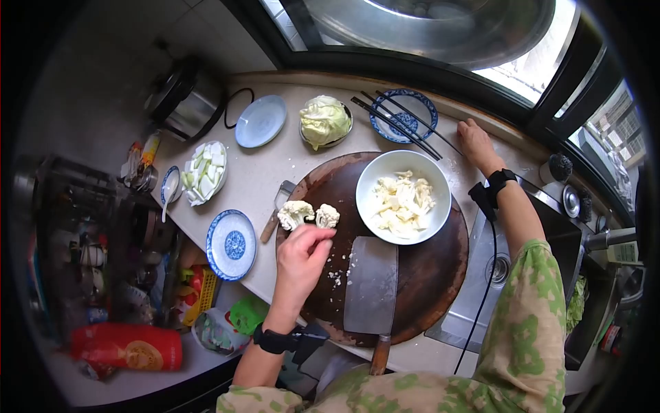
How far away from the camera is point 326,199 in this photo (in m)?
0.415

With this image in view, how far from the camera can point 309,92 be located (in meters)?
0.545

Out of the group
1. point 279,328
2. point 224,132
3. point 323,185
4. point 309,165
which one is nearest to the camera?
point 279,328

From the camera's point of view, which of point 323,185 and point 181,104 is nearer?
point 323,185

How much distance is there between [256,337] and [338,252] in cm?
21.6

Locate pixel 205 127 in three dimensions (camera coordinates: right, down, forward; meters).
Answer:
(-0.446, -0.308, 0.619)

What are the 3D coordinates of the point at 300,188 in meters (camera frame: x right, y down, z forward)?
(-0.061, -0.052, 0.438)

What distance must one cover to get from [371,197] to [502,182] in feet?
0.787

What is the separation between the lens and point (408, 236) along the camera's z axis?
1.094 ft

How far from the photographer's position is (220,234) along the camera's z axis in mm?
535

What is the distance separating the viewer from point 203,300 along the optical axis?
51.16 inches

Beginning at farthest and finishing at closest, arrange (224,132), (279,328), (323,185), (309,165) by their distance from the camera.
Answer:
(224,132) → (309,165) → (323,185) → (279,328)

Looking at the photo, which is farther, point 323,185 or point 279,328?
point 323,185

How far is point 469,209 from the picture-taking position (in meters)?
0.377

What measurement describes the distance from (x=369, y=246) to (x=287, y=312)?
0.193 meters

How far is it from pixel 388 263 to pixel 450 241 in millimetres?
126

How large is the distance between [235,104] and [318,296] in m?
0.672

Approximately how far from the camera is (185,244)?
102.6 centimetres

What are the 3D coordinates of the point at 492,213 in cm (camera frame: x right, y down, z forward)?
(29.6, -0.1, 30.1)

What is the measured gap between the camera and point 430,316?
32.3cm

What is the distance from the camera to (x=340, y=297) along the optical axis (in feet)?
1.252

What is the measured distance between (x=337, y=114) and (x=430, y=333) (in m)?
0.496
